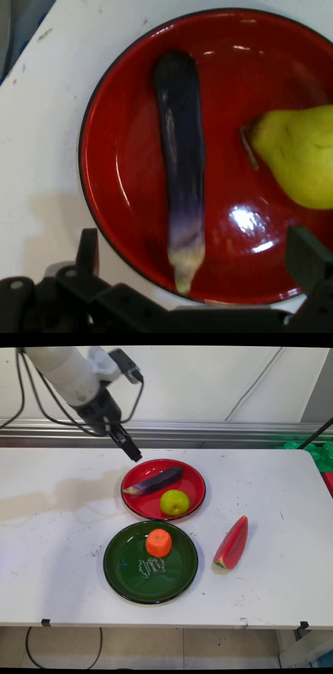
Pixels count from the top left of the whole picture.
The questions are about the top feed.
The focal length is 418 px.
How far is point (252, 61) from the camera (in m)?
0.382
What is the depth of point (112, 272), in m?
0.374
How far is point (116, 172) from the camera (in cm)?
38.3
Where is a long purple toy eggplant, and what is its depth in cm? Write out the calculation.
Pixel: (182, 139)
Opposite edges: (173, 50), (192, 278)
Size in pixels = √((192 - 173)² + (278 - 50)²) = 229 px
Physical size ≈ 19.2 cm
Depth = focal length · physical size / size in pixels = 418 · 19.2 / 229 = 35.0 cm
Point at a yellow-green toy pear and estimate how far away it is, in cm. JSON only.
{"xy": [299, 156], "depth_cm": 30.8}
